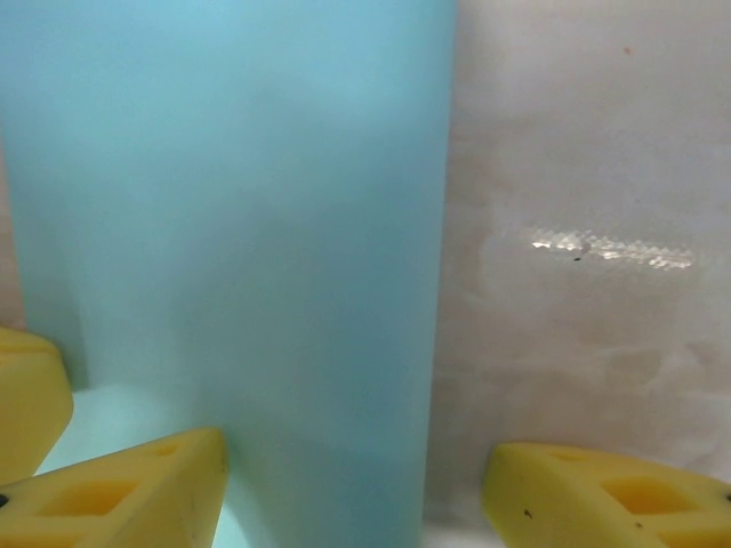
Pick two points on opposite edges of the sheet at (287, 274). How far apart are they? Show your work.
True size ≈ 7.8 cm
Endpoints: (19, 274), (438, 274)
Size in the image = 438 - 19 = 419 px
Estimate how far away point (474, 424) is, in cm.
8.1
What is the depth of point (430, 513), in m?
0.086
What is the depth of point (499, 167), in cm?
7.2
